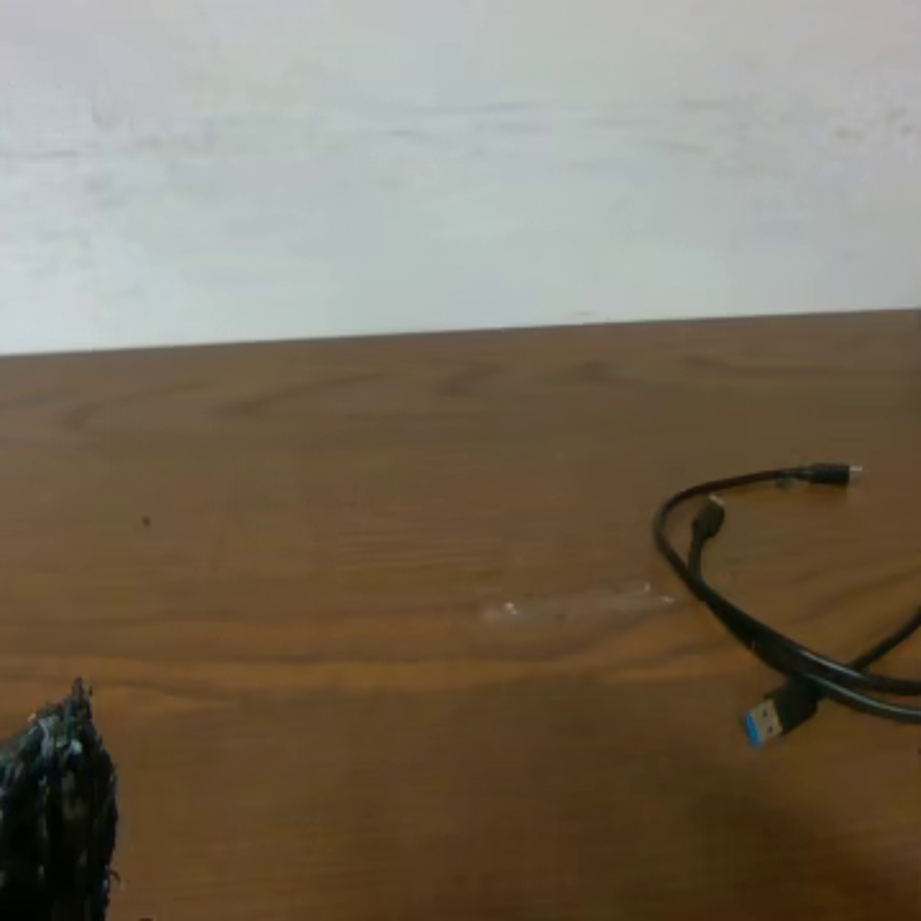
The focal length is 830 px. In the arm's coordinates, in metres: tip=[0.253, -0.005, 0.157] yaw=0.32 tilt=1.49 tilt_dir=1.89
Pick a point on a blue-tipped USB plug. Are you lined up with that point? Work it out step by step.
Blue-tipped USB plug: at (784, 717)
Going straight down, the gripper lands: below the picture
Offset right in the picture: about 0.104 m
Offset up in the picture: about 0.151 m
Picture right, in the arm's axes = (cos(yaw), sin(yaw)) = (cos(0.32), sin(0.32)) = (0.949, 0.315)
Picture up, in the arm's axes = (-sin(yaw), cos(yaw)) = (-0.315, 0.949)
Move = offset right * picture right + offset up * picture up = 0.104 * (0.949, 0.315) + 0.151 * (-0.315, 0.949) = (0.051, 0.176) m
Target = tip + move = (0.253, -0.005) + (0.051, 0.176) = (0.304, 0.171) m
Length of the move = sqrt(0.051^2 + 0.176^2) = 0.183 m
Lined up (within 0.02 m)? 0.183 >= 0.02, so no
